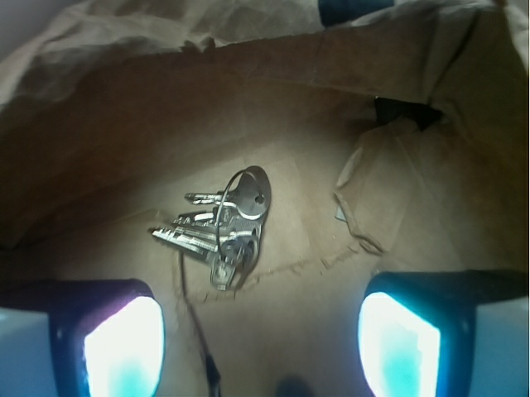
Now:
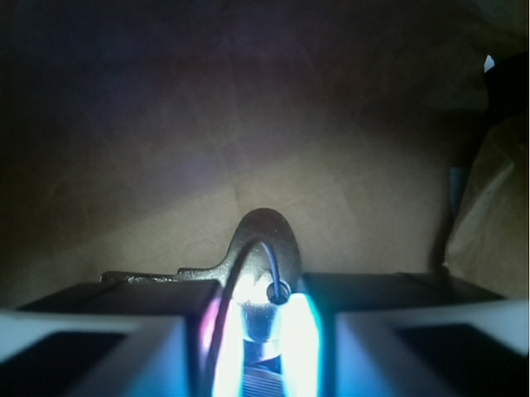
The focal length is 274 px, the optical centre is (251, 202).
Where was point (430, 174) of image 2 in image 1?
[340, 153]
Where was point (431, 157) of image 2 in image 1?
[343, 144]
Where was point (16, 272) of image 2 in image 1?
[148, 192]
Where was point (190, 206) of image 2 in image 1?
[224, 165]
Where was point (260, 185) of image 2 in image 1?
[255, 156]
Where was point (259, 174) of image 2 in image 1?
[255, 151]
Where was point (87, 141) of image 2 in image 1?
[183, 136]
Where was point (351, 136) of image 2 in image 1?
[300, 133]
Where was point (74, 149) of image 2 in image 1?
[178, 139]
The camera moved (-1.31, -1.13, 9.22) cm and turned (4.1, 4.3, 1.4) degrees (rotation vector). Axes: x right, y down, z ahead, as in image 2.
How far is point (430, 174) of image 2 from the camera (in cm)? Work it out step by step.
In image 1: (340, 153)
Lens distortion: too large to triangulate
Estimated depth: about 8.2 cm
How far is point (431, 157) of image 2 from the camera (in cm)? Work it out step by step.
In image 1: (343, 144)
Lens distortion: too large to triangulate
Estimated depth: about 8.2 cm
